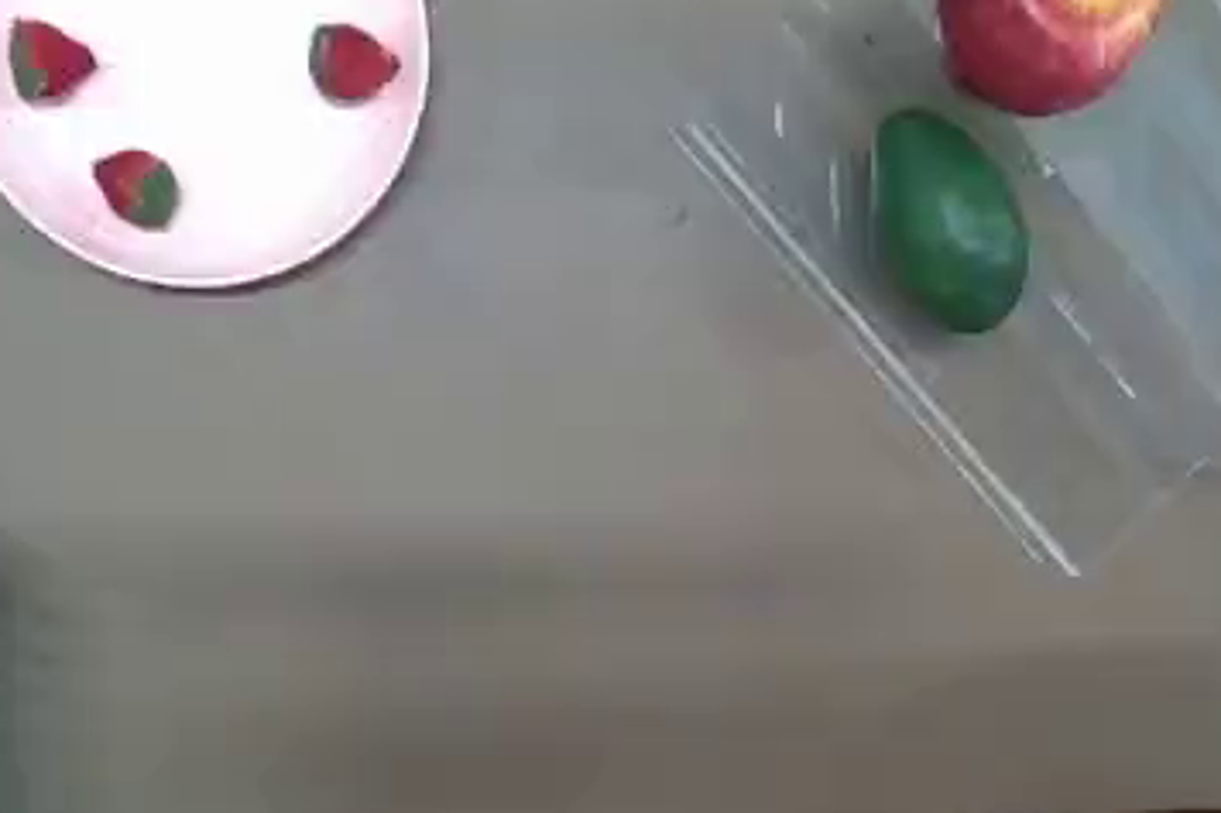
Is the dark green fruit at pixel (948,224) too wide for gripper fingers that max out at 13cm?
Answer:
no
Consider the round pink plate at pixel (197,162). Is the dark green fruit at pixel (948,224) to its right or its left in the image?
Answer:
right
